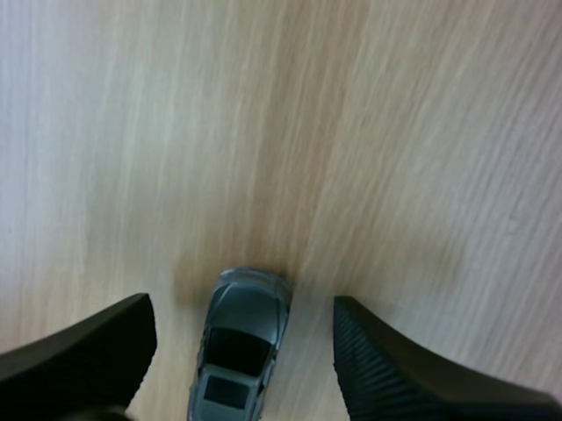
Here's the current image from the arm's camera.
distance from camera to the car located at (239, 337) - 0.095m
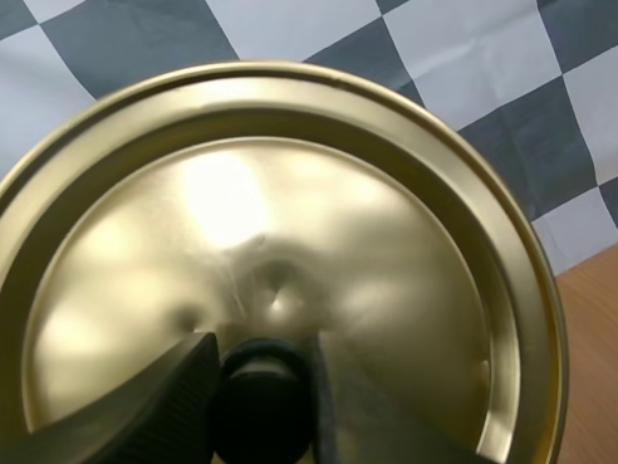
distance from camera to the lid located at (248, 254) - 0.145m
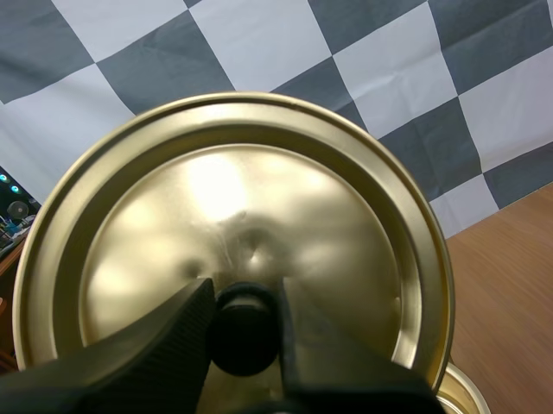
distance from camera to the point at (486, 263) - 0.548m
